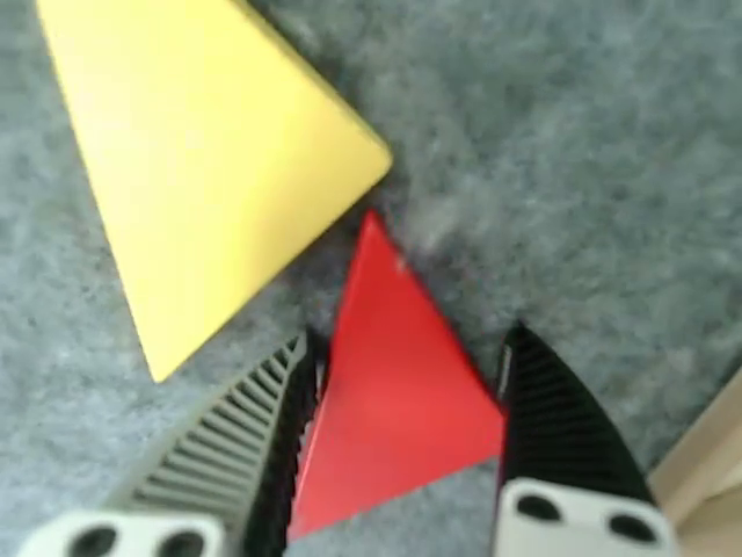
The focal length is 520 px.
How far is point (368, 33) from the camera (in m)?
0.08
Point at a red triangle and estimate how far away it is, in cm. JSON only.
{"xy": [406, 418], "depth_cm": 12.5}
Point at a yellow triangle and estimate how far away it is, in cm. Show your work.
Position in the image: (225, 156)
Edge pixels: (94, 192), (352, 110)
Size in pixels = √((352 − 94)² + (192 − 110)²) = 271 px
Actual size ≈ 4.5 cm
Distance from the camera = focal length × actual size / size in pixels = 520 × 4.5 / 271 = 8.6 cm
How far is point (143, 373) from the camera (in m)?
0.12
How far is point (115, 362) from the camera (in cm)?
11.6
